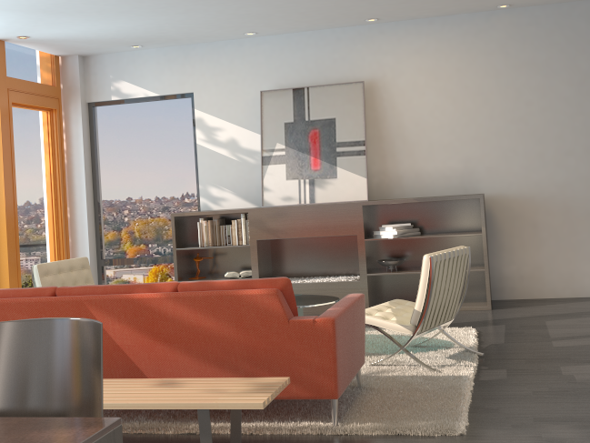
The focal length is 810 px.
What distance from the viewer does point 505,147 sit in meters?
8.69

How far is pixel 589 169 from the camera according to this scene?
8489mm

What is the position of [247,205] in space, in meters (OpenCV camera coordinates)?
(-0.55, -0.19, 9.44)

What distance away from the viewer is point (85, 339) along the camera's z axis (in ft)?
8.23

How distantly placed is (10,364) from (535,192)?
23.1ft

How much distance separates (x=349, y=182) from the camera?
880 cm

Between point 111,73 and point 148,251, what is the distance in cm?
222

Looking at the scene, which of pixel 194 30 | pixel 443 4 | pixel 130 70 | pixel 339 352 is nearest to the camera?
pixel 339 352

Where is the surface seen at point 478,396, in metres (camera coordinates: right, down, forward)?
(1.12, 1.06, 4.99)

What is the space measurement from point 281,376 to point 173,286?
0.78 meters

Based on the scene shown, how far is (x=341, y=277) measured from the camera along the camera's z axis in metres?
8.53

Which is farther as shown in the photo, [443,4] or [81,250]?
[81,250]

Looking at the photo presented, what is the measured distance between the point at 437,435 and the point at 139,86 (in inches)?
261

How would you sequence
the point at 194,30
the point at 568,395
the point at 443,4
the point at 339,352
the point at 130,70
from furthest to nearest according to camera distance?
the point at 130,70 > the point at 194,30 > the point at 443,4 > the point at 568,395 > the point at 339,352

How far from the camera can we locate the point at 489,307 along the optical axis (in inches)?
321

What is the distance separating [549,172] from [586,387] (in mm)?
4018

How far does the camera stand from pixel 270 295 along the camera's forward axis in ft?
14.3

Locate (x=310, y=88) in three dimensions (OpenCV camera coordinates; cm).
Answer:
(18, -150, 905)

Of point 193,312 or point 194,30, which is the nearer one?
point 193,312

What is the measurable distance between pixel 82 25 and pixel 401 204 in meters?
3.86

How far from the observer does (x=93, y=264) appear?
9914 millimetres

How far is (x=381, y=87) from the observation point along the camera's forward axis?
8987 mm
